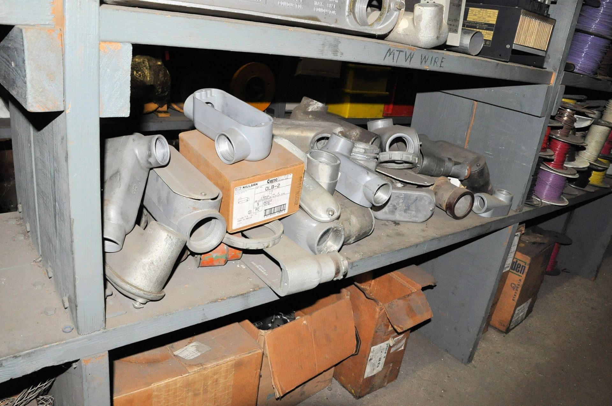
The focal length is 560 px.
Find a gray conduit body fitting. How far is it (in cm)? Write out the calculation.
Pixel: (128, 182)
Edges: (106, 251), (141, 134)
Size in pixels = √((141 - 106)² + (251 - 134)²) = 122 px
True size ≈ 23.7 cm
Depth = focal length · true size / size in pixels = 560 · 23.7 / 122 = 108.8 cm
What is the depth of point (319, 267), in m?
1.162
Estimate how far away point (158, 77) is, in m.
1.745
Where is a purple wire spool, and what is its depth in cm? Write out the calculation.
Pixel: (550, 188)
Edges: (540, 171), (562, 205)
Size in pixels = √((562 - 540)² + (205 - 171)²) = 40 px
True size ≈ 14.1 cm
Depth = focal length · true size / size in pixels = 560 · 14.1 / 40 = 197.4 cm
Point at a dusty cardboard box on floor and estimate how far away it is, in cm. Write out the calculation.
Pixel: (382, 326)
Edges: (354, 396), (407, 267)
Size in pixels = √((407 - 354)² + (396 - 267)²) = 139 px
True size ≈ 44.6 cm
Depth = focal length · true size / size in pixels = 560 · 44.6 / 139 = 179.7 cm
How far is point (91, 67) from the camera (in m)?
0.892
